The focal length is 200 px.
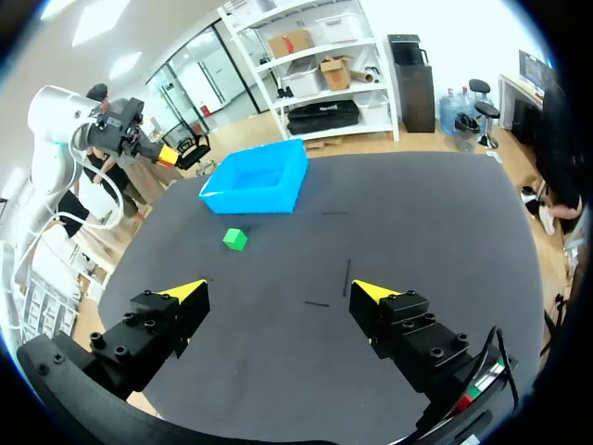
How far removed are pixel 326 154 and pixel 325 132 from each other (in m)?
0.229

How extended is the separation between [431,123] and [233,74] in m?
3.351

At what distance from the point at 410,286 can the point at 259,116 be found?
370.3 cm

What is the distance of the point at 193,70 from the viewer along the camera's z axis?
9.187 ft

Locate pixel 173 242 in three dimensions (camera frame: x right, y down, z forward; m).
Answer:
(-0.313, 0.073, 0.482)

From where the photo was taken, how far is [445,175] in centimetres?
29.0

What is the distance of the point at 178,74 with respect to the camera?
2.828 meters

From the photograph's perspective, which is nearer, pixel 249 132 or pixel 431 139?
pixel 431 139

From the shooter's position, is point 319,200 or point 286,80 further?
point 286,80

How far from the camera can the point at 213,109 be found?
352.5 centimetres

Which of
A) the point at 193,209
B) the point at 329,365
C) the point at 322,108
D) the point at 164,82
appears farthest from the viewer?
the point at 164,82

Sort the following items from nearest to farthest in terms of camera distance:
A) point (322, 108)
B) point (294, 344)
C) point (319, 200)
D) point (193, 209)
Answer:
point (294, 344) < point (319, 200) < point (193, 209) < point (322, 108)

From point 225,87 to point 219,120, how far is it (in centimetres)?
79.0

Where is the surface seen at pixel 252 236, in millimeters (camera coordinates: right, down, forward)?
(-66, 41, 384)

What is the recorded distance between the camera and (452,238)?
0.218 m

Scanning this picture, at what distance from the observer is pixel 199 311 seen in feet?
0.305

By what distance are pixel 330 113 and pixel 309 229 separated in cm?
165.8

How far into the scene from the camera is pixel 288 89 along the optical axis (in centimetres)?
155.2

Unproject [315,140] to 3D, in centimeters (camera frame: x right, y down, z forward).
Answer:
(30.0, -77.1, 188.3)

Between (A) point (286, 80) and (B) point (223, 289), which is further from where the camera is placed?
(A) point (286, 80)

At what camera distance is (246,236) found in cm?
37.7

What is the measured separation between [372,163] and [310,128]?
1.560 m

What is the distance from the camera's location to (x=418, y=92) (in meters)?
1.151
